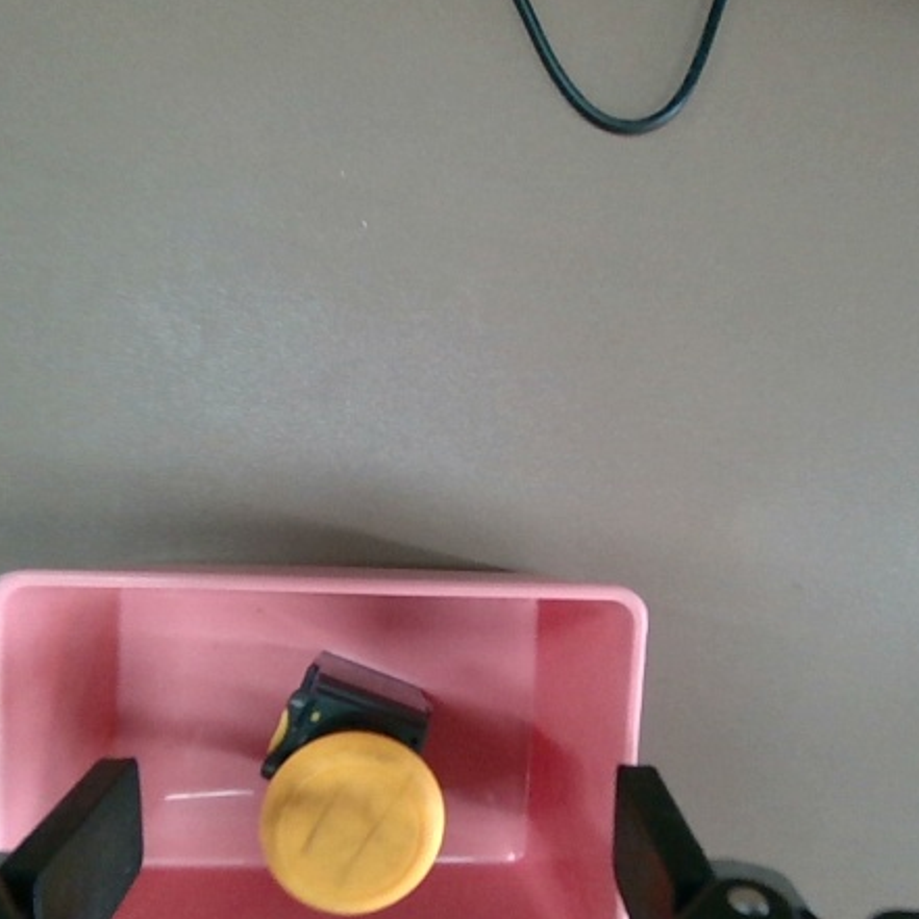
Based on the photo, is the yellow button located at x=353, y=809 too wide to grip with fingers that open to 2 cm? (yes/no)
Yes.
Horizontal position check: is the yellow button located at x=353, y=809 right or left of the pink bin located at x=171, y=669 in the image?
right
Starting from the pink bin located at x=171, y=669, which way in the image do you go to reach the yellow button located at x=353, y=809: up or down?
down
